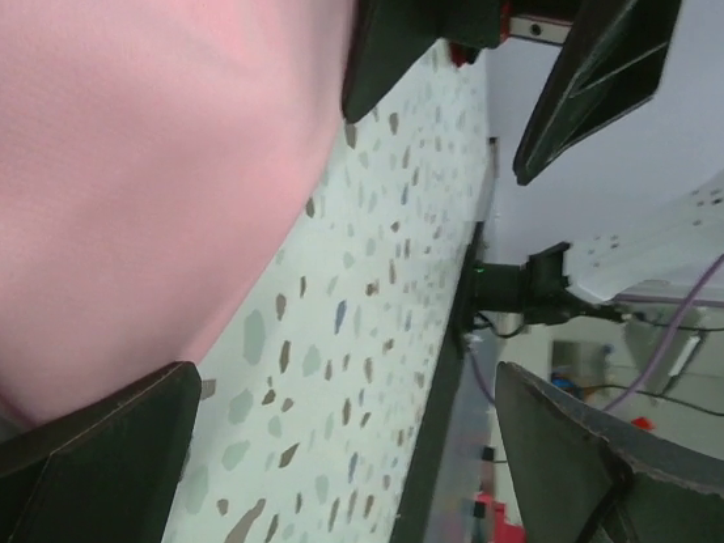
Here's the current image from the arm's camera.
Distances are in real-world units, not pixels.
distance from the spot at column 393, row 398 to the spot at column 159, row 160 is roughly 11.5 inches
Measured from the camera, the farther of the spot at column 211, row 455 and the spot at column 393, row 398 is the spot at column 393, row 398.
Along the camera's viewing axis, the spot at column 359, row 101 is 9.7 inches out.
